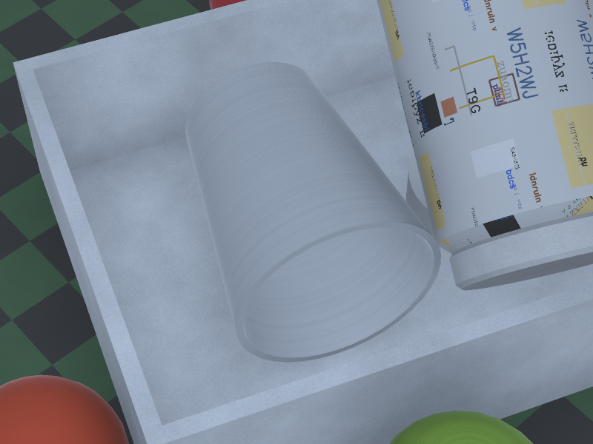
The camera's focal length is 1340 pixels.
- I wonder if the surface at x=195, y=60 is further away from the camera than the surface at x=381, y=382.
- yep
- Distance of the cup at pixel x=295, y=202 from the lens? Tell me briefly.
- Its depth is about 0.52 m.
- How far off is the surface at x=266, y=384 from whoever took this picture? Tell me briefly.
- Maybe 0.57 m.
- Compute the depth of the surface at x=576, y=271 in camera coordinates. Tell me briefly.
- 0.60 m.
